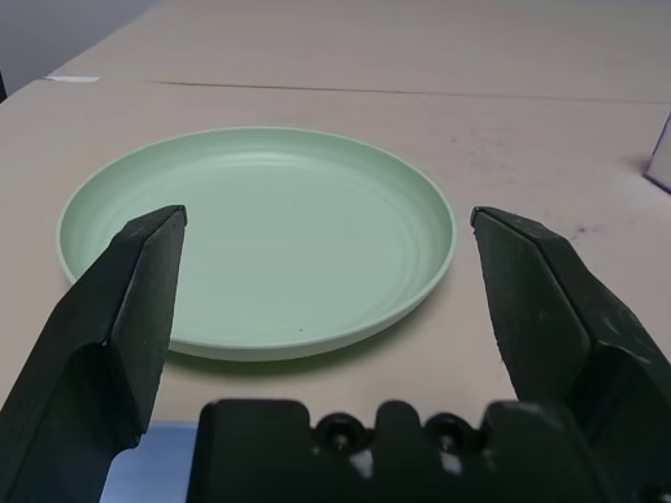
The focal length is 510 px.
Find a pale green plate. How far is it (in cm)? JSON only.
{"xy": [321, 237], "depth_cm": 26.6}
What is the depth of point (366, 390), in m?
0.19
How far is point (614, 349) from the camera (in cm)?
7.8
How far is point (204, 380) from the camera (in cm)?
19.4
